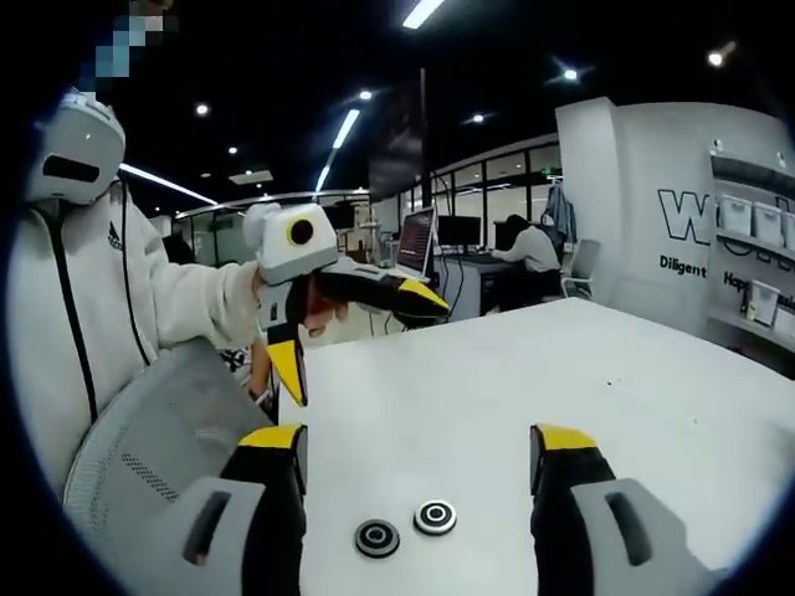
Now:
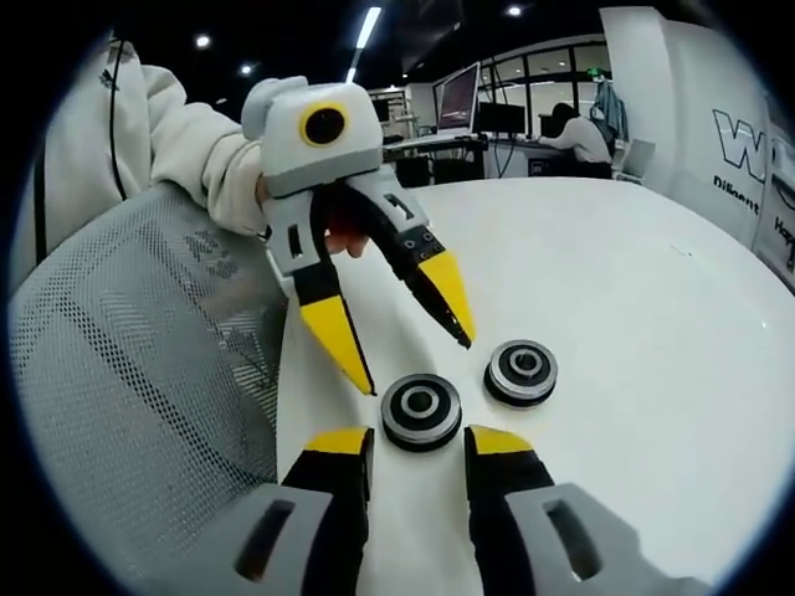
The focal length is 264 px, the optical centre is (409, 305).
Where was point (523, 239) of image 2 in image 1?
[454, 406]
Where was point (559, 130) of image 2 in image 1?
[511, 243]
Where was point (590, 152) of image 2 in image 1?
[539, 262]
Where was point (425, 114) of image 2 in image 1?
[388, 221]
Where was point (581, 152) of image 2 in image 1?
[531, 262]
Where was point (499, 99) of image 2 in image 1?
[458, 207]
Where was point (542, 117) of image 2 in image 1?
[497, 224]
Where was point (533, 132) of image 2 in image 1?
[488, 240]
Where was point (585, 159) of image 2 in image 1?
[534, 269]
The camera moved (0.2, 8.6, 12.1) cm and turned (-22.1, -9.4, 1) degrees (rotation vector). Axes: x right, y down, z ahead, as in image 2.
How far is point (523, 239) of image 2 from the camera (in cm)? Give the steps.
Same point in image 1: (454, 406)
Lens distortion: too large to triangulate
Depth by eye ~ 30.6 cm
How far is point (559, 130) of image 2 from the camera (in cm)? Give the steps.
Same point in image 1: (511, 243)
Lens distortion: too large to triangulate
Depth by eye ~ 158.6 cm
